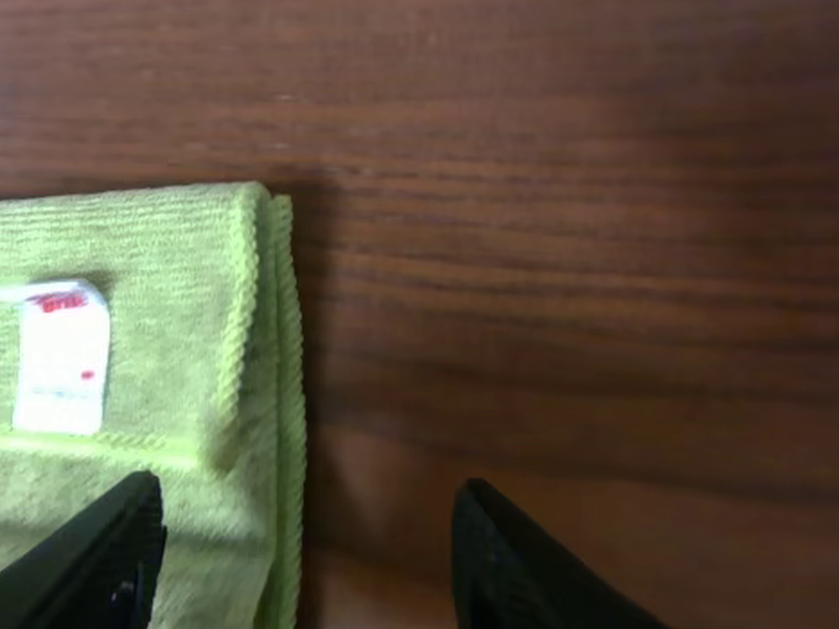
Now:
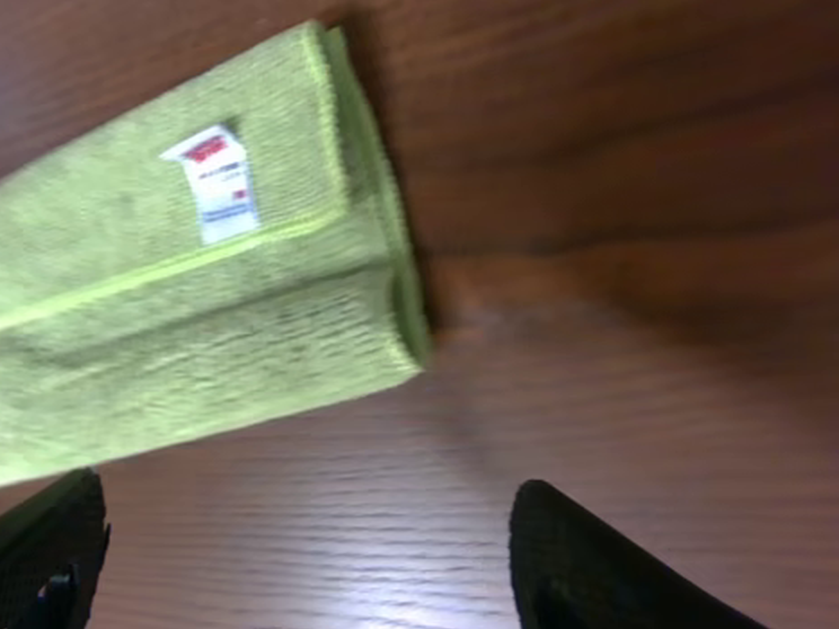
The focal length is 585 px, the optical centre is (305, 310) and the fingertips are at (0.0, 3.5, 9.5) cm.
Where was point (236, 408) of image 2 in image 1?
out of view
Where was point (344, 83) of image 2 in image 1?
[273, 275]
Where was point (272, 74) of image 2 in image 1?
[179, 238]
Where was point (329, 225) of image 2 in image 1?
[197, 466]
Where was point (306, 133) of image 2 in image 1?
[202, 336]
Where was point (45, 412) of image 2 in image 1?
out of view
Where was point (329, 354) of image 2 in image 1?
out of view
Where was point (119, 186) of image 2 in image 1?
out of view
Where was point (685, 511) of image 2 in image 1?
out of view
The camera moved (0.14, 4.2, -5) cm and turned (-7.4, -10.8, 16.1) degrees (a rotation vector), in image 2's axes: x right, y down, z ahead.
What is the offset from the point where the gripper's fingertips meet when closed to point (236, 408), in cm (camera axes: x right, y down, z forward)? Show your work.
Same point in image 1: out of view, so can't triangulate
Depth by eye ≈ 17.4 cm
Right of the camera = (x - centre x) · depth / focal length = (236 - 305) · 17.4 / 585 = -2.1 cm
Down from the camera = (y - centre y) · depth / focal length = (408 - 310) · 17.4 / 585 = 2.9 cm
Offset = (right, down, depth) - fingertips = (-2.1, 2.9, 17.4) - (0.0, 3.5, 9.5) = (-2.1, -0.6, 7.9) cm
Is that point where the fingertips would close? no
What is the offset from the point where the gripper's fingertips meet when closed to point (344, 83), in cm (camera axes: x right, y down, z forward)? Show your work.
Same point in image 1: (273, 275)
Lens distortion: small
With the camera's turn undone = (273, 275) rotated by (7.4, 10.8, -16.1) degrees = (363, 193)
Shift in y = 193 - 83 = 110 px
Pixels from centre = 193 - 310 = -117 px
Depth = (focal length · move down - pixels from centre · move ahead) / shift = (585 · 4.2 - (-117) · (-5)) / 110 = (2457 - 585) / 110 = 1872 / 110 = 17.0 cm
Right of the camera = (x - centre x) · depth / focal length = (344 - 305) · 17.0 / 585 = 1.1 cm
Down from the camera = (y - centre y) · depth / focal length = (83 - 310) · 17.0 / 585 = -6.6 cm
Offset = (right, down, depth) - fingertips = (1.1, -6.6, 17.0) - (0.0, 3.5, 9.5) = (1.1, -10.1, 7.5) cm
Is that point where the fingertips would close? no
